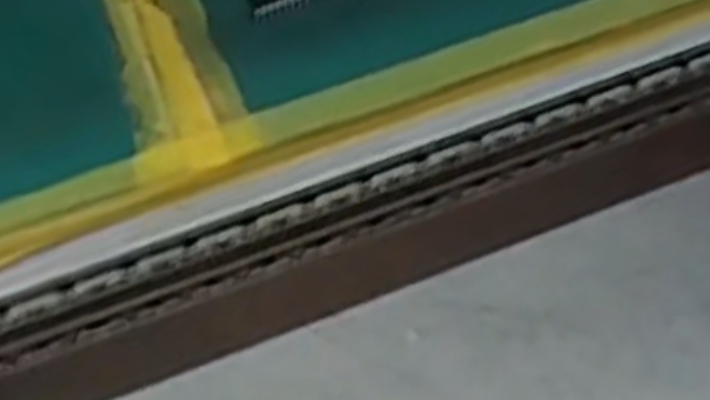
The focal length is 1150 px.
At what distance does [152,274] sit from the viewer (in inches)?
13.83

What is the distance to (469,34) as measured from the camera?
0.362 metres

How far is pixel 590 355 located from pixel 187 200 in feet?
0.591

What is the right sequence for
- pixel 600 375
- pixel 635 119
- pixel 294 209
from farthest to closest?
1. pixel 600 375
2. pixel 635 119
3. pixel 294 209

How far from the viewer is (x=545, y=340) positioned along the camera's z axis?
0.443m

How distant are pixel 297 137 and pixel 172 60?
50 millimetres

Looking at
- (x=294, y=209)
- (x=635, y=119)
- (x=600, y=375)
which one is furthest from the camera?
(x=600, y=375)

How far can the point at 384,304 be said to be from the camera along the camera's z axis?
0.445m

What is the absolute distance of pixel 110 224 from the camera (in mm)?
342

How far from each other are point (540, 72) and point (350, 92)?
61 mm

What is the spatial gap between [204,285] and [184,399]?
7.4 cm

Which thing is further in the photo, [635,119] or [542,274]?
[542,274]

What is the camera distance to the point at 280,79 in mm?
359

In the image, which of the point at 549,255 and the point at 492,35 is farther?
the point at 549,255

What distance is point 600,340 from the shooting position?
0.443 metres

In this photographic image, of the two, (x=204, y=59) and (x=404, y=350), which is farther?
(x=404, y=350)

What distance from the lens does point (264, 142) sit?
34.5cm

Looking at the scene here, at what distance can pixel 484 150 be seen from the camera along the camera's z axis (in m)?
0.369

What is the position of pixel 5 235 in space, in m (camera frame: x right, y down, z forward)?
(-0.099, 0.010, 0.334)

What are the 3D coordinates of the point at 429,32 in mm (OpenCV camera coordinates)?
(24, -53, 364)

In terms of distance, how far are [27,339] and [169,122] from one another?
8.1 cm

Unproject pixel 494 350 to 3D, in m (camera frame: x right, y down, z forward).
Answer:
(0.053, 0.058, 0.440)

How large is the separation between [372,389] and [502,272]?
0.225ft
